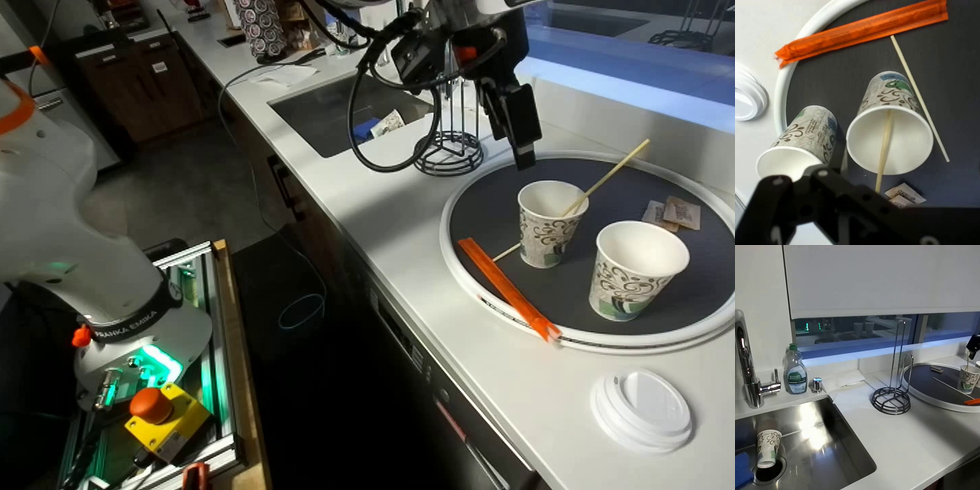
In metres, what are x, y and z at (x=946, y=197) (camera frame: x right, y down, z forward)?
(0.162, 0.137, 0.449)

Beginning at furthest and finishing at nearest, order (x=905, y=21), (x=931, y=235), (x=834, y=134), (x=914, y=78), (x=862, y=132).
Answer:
(x=834, y=134) > (x=914, y=78) > (x=905, y=21) > (x=862, y=132) > (x=931, y=235)

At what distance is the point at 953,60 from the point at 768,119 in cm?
29.9

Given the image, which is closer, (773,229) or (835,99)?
(773,229)

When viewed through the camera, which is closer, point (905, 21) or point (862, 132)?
point (862, 132)

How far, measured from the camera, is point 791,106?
0.378 m

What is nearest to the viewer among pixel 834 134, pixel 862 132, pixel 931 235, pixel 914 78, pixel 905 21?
pixel 931 235

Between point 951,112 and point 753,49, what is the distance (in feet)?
0.957

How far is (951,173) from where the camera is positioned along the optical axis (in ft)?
1.365

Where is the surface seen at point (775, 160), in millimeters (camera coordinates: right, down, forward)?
(-95, 44, 293)

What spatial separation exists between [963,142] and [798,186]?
325 mm

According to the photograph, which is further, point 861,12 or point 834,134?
point 834,134

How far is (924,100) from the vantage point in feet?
1.130

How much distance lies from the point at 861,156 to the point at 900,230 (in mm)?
186

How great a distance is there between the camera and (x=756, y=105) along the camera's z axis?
382 mm

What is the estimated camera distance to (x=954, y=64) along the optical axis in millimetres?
310

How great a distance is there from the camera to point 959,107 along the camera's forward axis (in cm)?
34.5

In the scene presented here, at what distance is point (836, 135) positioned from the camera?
399mm

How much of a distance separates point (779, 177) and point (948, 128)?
0.307 metres

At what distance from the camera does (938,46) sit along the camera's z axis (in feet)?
0.987

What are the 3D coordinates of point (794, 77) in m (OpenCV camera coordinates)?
(-0.087, -0.062, 0.349)

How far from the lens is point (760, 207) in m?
0.092

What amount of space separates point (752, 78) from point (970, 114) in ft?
1.049
